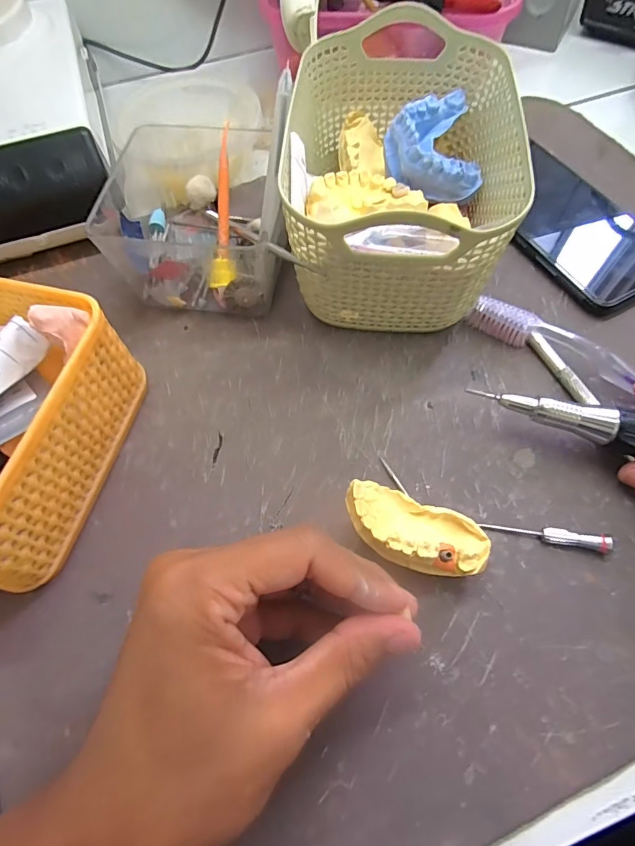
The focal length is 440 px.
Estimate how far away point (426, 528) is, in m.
0.185
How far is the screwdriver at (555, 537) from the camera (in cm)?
20.8
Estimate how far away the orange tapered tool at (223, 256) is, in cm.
25.3
